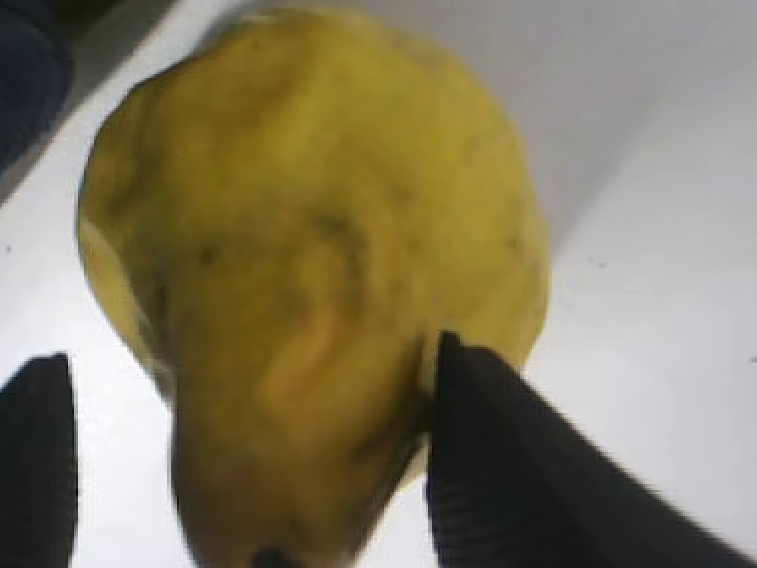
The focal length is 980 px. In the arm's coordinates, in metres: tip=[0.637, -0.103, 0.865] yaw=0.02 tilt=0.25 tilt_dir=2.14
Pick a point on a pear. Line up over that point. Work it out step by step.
Pear: at (310, 316)
Going straight down, the gripper lands at: (254, 422)
Gap right in the picture ≈ 0.006 m
Gap up in the picture ≈ 0.015 m
Picture right, in the arm's axes = (cos(yaw), sin(yaw)) = (cos(0.02), sin(0.02)) = (1.000, 0.020)
Picture up, in the arm's axes = (-sin(yaw), cos(yaw)) = (-0.020, 1.000)
Move = gap right · picture right + gap up · picture up = 0.006 · (1.000, 0.020) + 0.015 · (-0.020, 1.000) = (0.006, 0.015) m
Goal = tip + move = (0.637, -0.103) + (0.006, 0.015) = (0.643, -0.088) m
Distance to move = √(0.006² + 0.015²) = 0.016 m
Lined up to begin with (within 0.02 m)? 0.016 < 0.02, so yes
